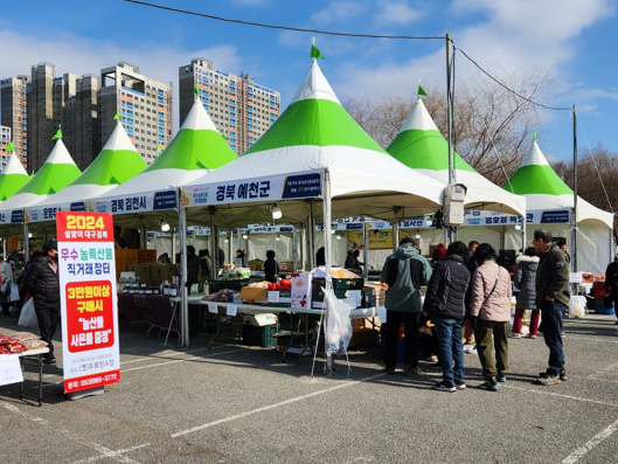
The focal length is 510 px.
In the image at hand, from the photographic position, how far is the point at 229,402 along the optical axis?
17.5 ft

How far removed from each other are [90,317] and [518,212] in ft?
29.8

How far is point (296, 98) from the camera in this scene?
9.02 m

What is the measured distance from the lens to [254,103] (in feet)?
142

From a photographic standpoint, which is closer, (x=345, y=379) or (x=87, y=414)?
(x=87, y=414)

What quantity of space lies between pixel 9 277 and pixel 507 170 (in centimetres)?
2530

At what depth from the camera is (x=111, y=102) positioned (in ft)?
146

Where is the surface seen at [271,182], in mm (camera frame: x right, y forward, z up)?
(-545, 7409, 718)

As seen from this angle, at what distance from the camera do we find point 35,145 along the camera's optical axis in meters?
49.4

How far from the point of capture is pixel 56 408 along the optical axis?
525 cm

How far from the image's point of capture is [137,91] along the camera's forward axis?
45.4m

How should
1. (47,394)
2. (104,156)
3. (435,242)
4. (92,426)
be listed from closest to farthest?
1. (92,426)
2. (47,394)
3. (104,156)
4. (435,242)

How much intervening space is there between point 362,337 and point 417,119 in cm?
812

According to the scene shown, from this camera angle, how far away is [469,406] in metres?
5.11

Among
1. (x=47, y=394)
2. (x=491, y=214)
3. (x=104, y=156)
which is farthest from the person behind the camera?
(x=491, y=214)

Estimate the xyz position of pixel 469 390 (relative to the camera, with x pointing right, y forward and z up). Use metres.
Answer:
(1.82, 5.70, -1.80)

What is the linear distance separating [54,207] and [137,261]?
235cm

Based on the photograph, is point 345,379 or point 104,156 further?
point 104,156

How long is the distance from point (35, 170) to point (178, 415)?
48766mm

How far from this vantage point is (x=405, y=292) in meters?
6.30

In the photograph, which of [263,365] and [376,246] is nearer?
[263,365]

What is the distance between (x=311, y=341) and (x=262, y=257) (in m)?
20.8

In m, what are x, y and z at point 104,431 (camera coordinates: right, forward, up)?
(-1.81, 4.52, -1.77)
